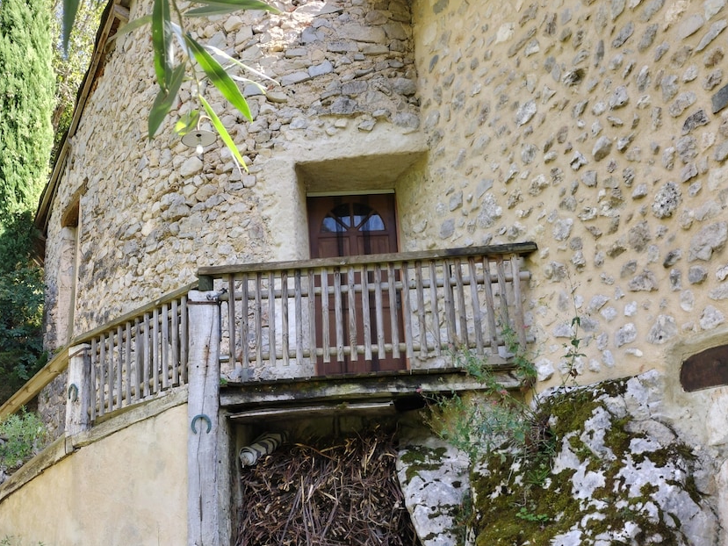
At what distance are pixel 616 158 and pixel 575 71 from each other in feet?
2.67

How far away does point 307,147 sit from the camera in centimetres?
696

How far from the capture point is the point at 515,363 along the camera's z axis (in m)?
4.99

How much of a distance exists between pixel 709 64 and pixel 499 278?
72.0 inches

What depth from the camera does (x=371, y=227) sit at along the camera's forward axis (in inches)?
303

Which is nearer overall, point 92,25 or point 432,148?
point 432,148

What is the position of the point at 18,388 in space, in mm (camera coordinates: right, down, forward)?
(-5293, 1760, 10854)

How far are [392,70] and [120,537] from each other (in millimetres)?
4832

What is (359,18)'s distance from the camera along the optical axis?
23.9ft

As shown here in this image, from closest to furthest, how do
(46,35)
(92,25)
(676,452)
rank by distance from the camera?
(676,452) → (46,35) → (92,25)

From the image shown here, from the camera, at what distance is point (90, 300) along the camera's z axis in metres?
8.81

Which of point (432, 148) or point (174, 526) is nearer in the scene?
point (174, 526)

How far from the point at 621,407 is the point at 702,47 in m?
1.93

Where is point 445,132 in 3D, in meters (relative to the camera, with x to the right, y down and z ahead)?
(0.72, -1.24, 6.75)

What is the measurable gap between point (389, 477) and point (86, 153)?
22.1 ft

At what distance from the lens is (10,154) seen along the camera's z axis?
12.7m

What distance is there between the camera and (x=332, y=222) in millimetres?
7684

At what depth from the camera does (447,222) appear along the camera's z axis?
6572 millimetres

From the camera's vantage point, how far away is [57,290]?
35.3 ft

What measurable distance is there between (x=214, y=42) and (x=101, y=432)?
4010mm

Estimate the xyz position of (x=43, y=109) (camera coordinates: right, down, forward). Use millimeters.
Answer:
(-5974, -3055, 13544)

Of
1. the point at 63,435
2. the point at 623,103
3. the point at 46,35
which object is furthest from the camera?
the point at 46,35

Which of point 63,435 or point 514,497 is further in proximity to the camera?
point 63,435
